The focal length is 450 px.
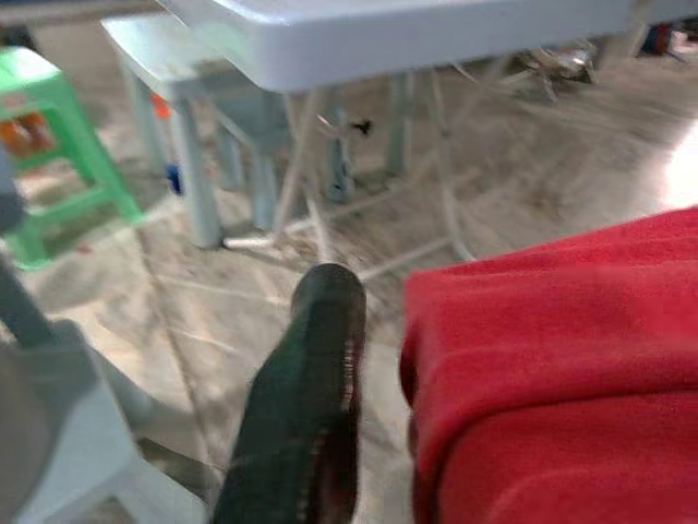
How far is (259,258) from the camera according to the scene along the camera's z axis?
1167 millimetres

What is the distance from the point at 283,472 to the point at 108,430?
0.612 m

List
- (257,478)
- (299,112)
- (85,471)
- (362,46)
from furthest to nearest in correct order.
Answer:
1. (299,112)
2. (85,471)
3. (362,46)
4. (257,478)

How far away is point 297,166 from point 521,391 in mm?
748

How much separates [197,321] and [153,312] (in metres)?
0.113

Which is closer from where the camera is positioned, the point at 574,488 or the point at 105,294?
the point at 574,488

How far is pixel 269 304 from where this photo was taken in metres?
1.058

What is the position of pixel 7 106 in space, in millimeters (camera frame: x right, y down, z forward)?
(-753, -339, 959)

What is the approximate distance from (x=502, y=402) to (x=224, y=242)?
1.183 metres

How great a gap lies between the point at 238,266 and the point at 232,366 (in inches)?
11.54

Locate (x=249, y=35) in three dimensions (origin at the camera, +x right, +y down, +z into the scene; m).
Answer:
(-0.066, -0.141, 0.276)

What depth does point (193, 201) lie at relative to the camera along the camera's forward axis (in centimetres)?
107.8

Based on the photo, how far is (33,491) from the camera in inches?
19.53

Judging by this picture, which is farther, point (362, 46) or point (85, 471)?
point (85, 471)

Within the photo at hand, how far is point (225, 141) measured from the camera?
4.104 ft

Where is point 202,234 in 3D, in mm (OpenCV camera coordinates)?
(-393, -73, 1149)

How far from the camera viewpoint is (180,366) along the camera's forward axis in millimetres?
936

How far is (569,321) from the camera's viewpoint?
0.075 metres

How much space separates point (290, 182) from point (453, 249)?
546 mm

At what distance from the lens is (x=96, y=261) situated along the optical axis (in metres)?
1.144

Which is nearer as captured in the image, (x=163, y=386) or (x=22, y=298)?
(x=22, y=298)

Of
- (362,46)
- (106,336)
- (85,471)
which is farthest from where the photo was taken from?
(106,336)

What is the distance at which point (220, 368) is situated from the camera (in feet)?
3.068
